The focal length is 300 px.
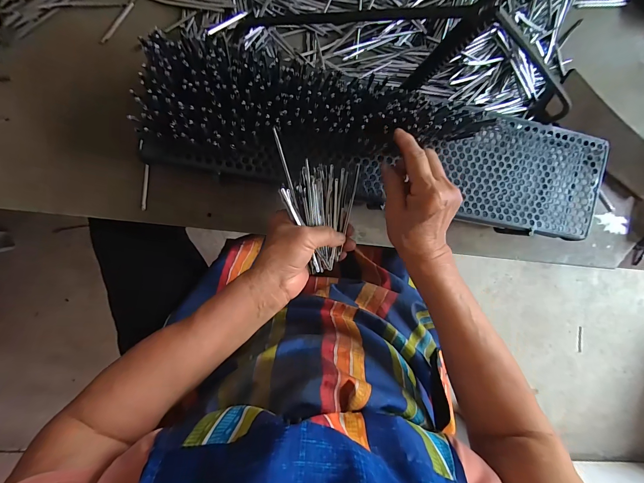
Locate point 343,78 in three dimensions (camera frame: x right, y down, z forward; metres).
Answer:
(0.023, -0.181, 0.334)

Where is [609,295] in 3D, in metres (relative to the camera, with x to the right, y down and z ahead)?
(1.093, 0.205, 1.152)

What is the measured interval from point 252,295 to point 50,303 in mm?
916

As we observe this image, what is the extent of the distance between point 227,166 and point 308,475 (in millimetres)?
314

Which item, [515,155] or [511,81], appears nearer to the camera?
[515,155]

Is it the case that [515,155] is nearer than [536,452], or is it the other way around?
[536,452]

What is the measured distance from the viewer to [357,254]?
1.729ft

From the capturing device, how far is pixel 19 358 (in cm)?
84.4

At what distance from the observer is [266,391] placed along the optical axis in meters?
0.282

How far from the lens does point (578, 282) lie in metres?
1.130

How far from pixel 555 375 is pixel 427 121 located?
1.293m

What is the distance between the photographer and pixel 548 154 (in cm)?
42.1

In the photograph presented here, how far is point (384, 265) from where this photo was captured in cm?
51.2

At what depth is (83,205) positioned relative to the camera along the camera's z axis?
421mm

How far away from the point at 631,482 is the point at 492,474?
153.2cm

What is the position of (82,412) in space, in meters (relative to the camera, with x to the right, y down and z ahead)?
(-0.206, 0.146, 0.259)

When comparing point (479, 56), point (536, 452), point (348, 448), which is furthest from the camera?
point (479, 56)

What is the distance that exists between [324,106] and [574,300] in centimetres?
130.7

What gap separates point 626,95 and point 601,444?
1341mm

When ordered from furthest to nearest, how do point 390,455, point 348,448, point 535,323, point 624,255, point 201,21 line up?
point 535,323, point 624,255, point 201,21, point 390,455, point 348,448

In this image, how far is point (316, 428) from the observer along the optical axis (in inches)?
7.82

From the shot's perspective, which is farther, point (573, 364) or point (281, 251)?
point (573, 364)

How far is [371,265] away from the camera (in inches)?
20.04
